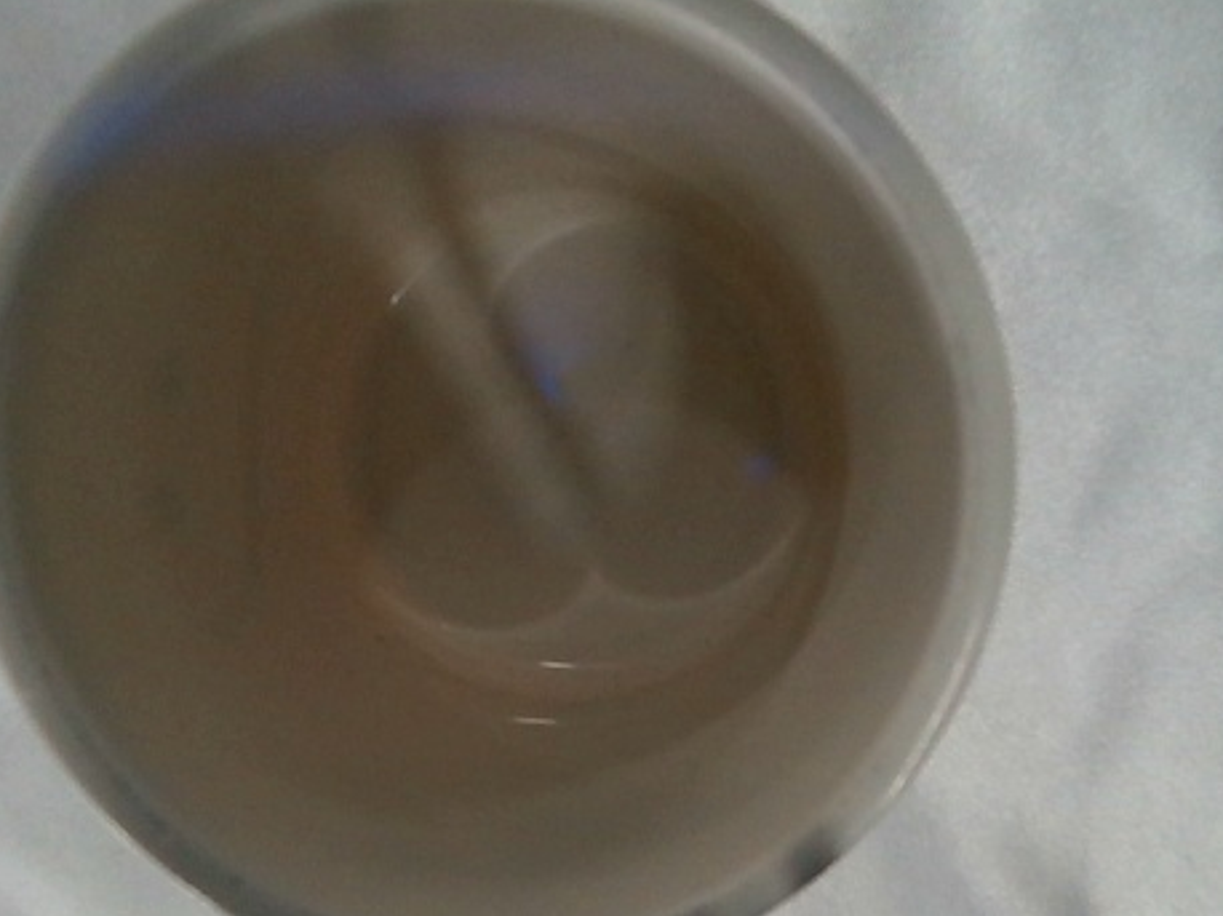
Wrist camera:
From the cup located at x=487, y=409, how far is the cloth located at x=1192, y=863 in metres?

0.16 metres

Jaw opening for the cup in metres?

0.11 metres

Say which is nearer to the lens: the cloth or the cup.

the cup

